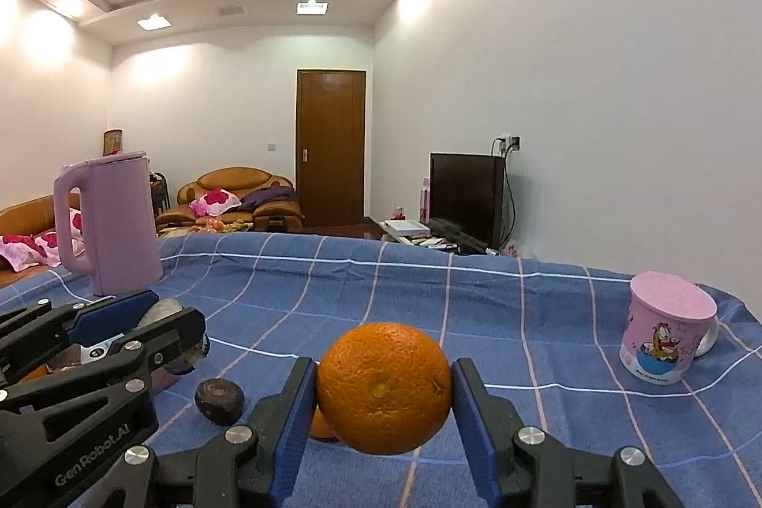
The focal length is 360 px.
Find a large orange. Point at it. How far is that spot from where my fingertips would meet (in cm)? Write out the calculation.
Where the fingertips would meet: pixel (384, 372), depth ≈ 12.9 cm
Large orange: pixel (382, 378), depth ≈ 10.2 cm
Ahead = object depth − fingertip depth = 10.2 − 12.9 = -2.7 cm
Right of the fingertips ≈ -0.1 cm
Down from the fingertips ≈ -0.6 cm
Straight-line distance = √(ahead² + right² + down²) = √((-2.7)² + (-0.1)² + (-0.6)²) = 2.8 cm
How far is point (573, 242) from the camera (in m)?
1.250
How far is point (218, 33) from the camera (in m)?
3.338
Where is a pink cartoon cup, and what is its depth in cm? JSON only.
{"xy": [671, 316], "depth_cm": 23.2}
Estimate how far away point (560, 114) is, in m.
1.212
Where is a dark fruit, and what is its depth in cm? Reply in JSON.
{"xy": [219, 399], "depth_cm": 22.1}
